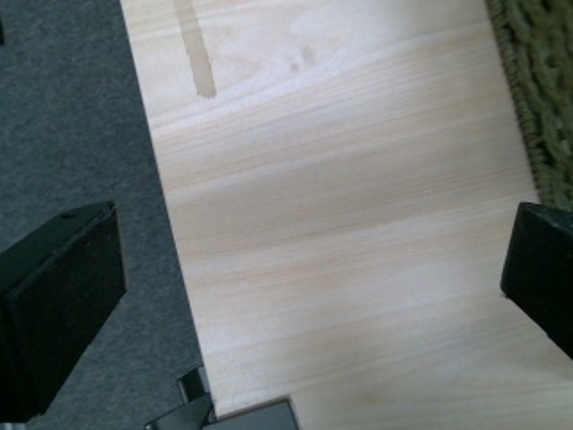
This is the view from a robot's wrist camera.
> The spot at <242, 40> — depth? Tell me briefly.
From where the picture was taken, the spot at <242, 40> is about 0.189 m away.
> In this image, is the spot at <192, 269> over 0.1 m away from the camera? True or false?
True.
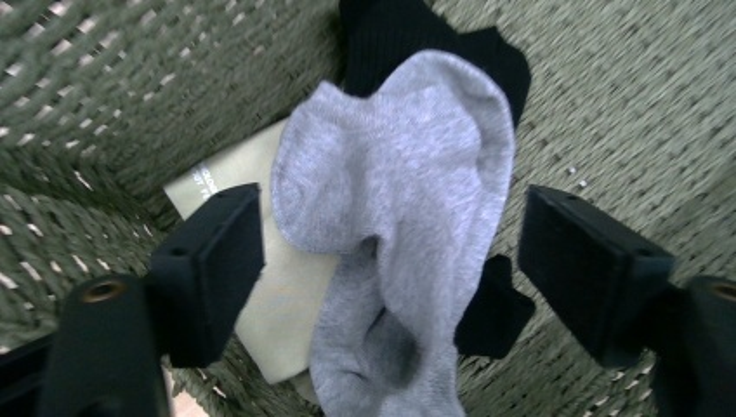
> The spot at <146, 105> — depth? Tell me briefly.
From where the picture was taken, the spot at <146, 105> is about 0.170 m away.
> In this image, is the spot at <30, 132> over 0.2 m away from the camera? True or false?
False.
